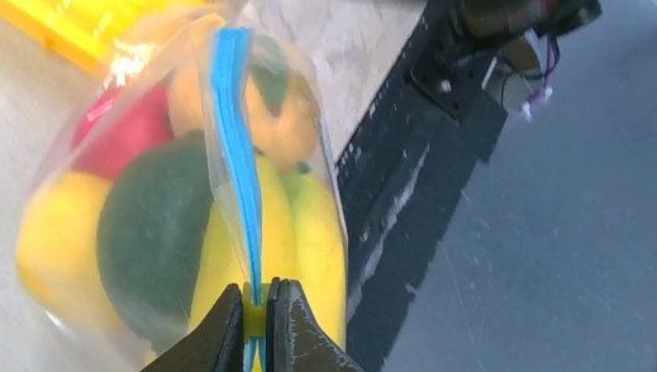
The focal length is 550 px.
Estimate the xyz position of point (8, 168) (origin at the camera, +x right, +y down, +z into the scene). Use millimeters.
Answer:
(-198, -11, 323)

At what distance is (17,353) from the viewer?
30.6 centimetres

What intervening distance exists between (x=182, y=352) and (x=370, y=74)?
0.410 m

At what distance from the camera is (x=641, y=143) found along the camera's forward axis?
2.092 feet

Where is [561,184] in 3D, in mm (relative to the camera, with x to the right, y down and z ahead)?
(232, -1, 557)

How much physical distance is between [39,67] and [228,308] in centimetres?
30.1

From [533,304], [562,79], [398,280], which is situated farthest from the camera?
[562,79]

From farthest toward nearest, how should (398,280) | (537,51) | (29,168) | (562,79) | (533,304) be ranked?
(562,79)
(537,51)
(533,304)
(398,280)
(29,168)

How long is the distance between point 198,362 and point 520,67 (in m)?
0.531

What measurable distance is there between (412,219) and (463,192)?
6.4cm

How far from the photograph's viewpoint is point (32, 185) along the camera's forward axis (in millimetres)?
325

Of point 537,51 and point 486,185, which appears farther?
point 537,51

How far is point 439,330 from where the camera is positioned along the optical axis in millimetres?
450

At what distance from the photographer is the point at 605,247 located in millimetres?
570

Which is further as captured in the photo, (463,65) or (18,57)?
(463,65)

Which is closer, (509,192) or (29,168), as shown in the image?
(29,168)

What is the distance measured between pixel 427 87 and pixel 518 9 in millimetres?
357

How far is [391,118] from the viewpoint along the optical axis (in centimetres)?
47.2

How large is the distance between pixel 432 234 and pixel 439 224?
13 millimetres

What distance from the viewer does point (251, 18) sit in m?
0.429

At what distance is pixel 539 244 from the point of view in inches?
20.67

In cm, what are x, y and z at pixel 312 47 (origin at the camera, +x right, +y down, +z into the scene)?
(-1.4, -11.4, 45.2)

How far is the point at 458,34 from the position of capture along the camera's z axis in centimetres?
52.4
